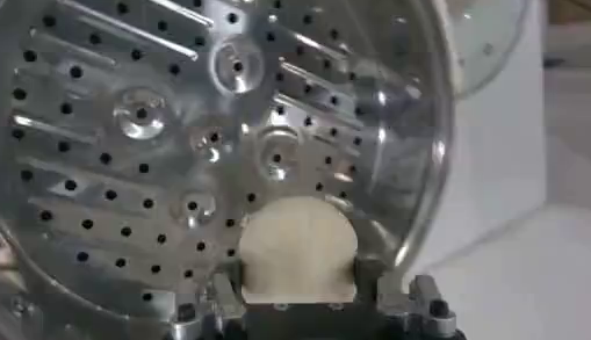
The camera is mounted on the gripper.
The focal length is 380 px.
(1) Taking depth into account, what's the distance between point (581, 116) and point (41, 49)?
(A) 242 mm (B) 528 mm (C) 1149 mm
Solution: C
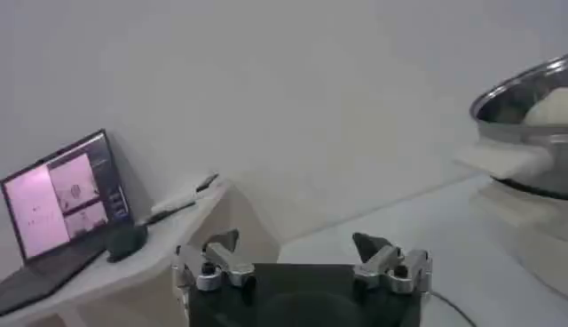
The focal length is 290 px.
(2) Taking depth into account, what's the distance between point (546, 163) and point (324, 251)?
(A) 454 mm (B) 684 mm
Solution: A
